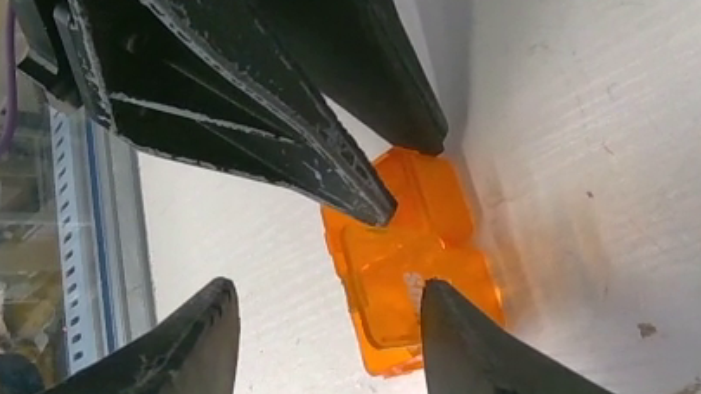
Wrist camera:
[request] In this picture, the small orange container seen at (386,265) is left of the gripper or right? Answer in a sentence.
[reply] Relative to my fingers, the small orange container is on my right.
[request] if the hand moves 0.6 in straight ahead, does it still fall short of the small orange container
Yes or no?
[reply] Yes
